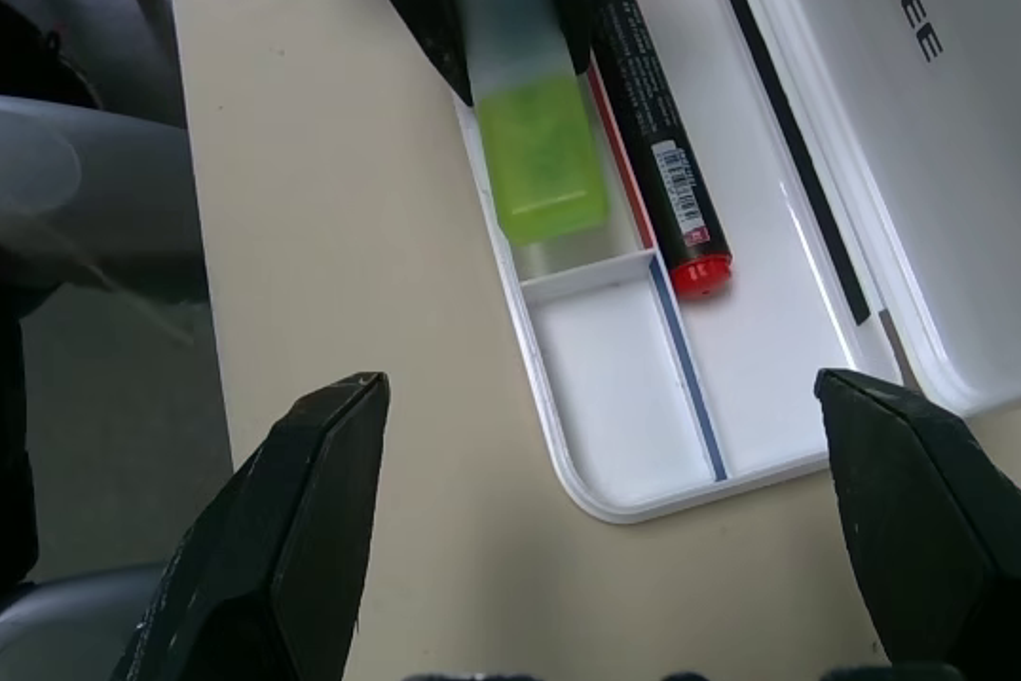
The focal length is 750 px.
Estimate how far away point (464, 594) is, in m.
0.18
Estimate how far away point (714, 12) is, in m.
0.22
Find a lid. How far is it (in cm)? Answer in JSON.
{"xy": [982, 128], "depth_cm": 13.7}
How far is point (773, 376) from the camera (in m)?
0.19
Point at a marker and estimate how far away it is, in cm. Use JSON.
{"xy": [691, 238], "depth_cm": 19.0}
